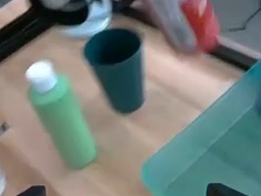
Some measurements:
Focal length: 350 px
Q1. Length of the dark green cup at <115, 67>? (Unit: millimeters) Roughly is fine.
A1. Roughly 118 millimetres

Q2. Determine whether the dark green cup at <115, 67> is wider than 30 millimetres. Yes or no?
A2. Yes

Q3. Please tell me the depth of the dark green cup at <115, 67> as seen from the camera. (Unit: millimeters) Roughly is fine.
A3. Roughly 436 millimetres

